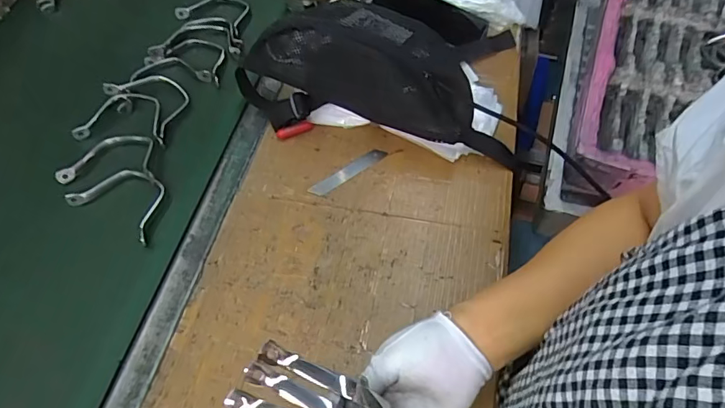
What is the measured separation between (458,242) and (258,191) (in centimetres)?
24.0

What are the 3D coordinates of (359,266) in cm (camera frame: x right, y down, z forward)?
(-0.3, 6.6, 49.8)

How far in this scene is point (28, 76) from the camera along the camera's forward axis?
72.5cm

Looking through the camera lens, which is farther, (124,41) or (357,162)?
(124,41)

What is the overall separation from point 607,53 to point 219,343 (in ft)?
2.264

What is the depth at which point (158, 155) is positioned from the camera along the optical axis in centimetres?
58.8

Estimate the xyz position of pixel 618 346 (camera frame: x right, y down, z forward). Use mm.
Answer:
(126, 70, 232)

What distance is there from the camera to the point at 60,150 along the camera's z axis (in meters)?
0.612

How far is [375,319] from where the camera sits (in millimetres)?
465

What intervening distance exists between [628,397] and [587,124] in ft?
1.696

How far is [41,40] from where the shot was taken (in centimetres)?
76.3

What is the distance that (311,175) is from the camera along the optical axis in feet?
1.859

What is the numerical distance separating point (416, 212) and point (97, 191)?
381mm

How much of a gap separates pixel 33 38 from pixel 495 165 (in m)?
0.759

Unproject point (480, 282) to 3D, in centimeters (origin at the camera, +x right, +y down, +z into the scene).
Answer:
(12.0, 8.0, 47.8)

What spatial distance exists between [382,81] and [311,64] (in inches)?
3.54

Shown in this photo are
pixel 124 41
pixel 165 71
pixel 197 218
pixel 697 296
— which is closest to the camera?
pixel 697 296

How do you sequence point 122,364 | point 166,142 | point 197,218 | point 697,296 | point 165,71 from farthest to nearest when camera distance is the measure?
point 165,71
point 166,142
point 197,218
point 122,364
point 697,296

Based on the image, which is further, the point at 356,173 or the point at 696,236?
the point at 356,173

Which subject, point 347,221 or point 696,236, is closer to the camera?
point 696,236

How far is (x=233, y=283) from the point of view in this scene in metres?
0.496

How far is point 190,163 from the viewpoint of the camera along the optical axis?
1.980 ft

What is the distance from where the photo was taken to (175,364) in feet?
1.489
